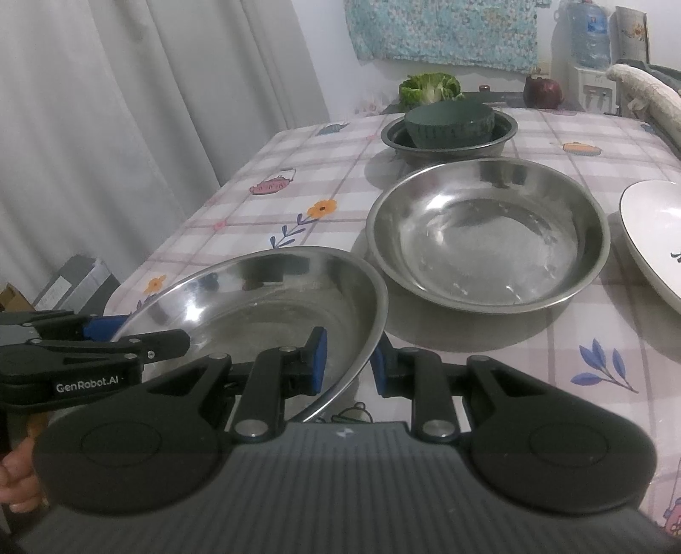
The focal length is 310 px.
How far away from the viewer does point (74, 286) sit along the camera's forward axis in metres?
0.611

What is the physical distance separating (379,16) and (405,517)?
89.58 inches

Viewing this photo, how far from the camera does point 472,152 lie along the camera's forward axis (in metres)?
0.289

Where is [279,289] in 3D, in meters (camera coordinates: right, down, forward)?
(-0.044, 0.020, 0.202)

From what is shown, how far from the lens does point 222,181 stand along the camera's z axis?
145.6 centimetres

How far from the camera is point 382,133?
37.3 centimetres

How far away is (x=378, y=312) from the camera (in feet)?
0.443

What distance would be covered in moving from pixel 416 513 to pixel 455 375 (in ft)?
0.177

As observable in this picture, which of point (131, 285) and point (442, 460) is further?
point (131, 285)

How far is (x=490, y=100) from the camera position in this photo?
697 mm

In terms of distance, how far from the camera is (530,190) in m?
0.260

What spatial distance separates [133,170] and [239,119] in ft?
2.185

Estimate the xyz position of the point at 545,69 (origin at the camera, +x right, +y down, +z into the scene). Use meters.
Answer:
(1.273, -1.216, 1.469)

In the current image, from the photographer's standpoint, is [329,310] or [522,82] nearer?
[329,310]

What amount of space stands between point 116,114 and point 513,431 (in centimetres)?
139.2

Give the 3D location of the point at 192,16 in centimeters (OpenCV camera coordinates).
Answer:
(-74.1, -116.5, 105.5)

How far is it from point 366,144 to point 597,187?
345 millimetres

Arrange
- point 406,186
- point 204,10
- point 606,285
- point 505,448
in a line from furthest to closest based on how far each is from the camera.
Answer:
point 204,10 → point 406,186 → point 606,285 → point 505,448

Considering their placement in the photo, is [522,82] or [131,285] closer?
[131,285]

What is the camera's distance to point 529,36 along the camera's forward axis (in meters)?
1.358

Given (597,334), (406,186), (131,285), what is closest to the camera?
(597,334)

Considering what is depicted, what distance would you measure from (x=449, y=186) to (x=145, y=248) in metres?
1.255

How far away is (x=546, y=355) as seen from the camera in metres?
0.161
